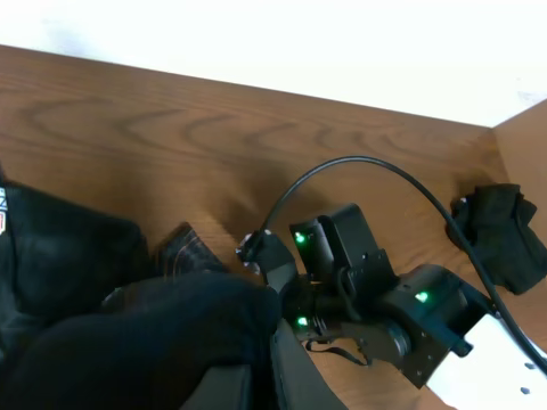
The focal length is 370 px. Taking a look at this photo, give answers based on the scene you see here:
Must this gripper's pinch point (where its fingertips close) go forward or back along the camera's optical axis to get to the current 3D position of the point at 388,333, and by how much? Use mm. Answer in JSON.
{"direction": "forward", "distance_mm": 169}

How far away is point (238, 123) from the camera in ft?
1.96

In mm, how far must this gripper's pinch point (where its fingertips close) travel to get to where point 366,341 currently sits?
220

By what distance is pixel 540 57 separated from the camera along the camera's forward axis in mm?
689

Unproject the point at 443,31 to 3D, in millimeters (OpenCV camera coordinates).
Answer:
(265, -271, 582)

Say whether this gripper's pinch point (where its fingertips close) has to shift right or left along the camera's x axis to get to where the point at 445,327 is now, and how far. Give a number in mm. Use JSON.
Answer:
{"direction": "right", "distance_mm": 122}

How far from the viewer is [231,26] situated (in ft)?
1.67

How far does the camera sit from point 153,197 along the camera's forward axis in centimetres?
49.5

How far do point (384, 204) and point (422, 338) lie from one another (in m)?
0.45

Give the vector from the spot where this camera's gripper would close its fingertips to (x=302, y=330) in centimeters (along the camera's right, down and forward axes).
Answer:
(3.2, 8.7, 26.1)

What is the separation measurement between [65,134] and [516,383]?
523 millimetres

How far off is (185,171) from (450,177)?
0.58m

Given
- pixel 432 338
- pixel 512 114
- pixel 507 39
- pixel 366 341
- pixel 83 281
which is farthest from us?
pixel 512 114

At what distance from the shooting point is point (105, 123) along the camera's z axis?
0.50 m

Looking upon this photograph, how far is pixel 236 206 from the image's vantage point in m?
0.55

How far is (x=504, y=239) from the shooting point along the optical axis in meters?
0.71

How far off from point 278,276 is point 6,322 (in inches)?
11.31

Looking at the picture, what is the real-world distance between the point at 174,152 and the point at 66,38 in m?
0.20

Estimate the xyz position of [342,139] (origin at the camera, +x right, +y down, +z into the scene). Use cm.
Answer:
(12.7, -12.2, 69.4)

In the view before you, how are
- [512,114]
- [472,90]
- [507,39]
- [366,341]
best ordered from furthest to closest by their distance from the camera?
[512,114]
[472,90]
[507,39]
[366,341]

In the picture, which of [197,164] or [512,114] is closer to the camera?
[197,164]

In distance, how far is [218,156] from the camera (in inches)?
22.12

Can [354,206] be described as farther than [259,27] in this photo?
No

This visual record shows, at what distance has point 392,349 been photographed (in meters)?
0.27

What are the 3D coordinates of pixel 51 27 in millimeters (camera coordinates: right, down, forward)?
(-284, -227, 459)

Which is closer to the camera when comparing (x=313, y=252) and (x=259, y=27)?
(x=313, y=252)

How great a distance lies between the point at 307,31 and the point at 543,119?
64.5 cm
